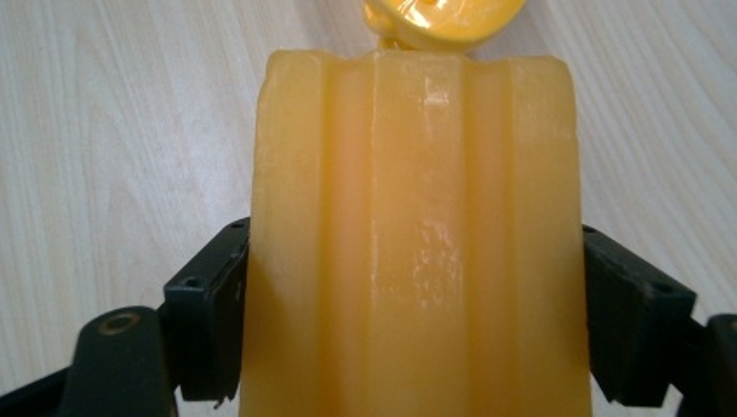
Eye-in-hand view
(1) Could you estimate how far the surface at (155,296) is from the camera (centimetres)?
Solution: 16.9 cm.
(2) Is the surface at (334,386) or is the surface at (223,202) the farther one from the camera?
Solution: The surface at (223,202).
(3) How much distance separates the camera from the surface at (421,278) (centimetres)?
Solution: 7.2 cm.
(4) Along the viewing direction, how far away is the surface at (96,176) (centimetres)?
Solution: 18.0 cm.
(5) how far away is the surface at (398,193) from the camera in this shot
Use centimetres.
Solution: 7.4 cm.
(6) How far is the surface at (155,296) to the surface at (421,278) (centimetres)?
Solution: 14.6 cm.
